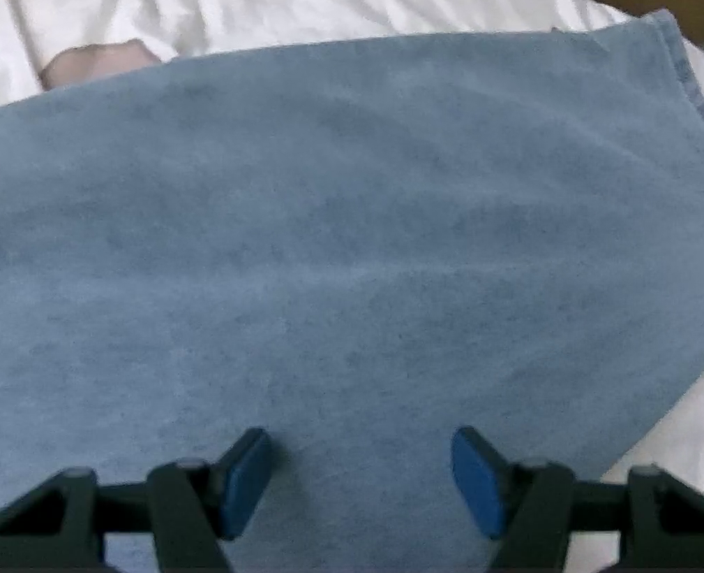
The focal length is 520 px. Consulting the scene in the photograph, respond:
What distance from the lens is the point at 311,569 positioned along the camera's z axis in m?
0.137

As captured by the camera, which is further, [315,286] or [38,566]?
[315,286]

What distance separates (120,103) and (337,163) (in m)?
0.092

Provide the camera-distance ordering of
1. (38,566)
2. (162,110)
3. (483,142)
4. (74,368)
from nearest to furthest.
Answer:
(38,566), (74,368), (162,110), (483,142)

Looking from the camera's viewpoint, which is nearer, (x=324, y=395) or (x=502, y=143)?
(x=324, y=395)

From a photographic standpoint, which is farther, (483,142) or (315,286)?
(483,142)

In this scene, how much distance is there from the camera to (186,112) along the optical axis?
191mm

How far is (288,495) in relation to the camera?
0.480 ft

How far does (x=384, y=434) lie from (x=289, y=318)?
0.050m

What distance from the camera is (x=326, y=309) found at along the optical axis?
0.180 m

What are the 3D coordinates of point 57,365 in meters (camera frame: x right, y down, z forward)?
(-0.098, 0.025, 0.151)

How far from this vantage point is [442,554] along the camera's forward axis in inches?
5.73

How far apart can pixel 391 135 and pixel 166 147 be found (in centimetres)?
9.4

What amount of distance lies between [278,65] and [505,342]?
14.8cm

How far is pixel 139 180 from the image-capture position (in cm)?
17.8

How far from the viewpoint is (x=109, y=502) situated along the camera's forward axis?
83mm

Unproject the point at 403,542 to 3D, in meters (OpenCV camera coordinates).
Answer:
(0.016, 0.079, 0.145)

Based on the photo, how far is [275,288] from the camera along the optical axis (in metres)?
0.179

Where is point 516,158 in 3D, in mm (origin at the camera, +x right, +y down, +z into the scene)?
(78, -62, 234)

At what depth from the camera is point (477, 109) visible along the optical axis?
0.237 meters

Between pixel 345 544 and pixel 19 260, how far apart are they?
0.486 ft

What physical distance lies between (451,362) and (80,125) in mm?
168

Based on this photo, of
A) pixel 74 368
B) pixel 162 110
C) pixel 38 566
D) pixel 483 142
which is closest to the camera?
pixel 38 566
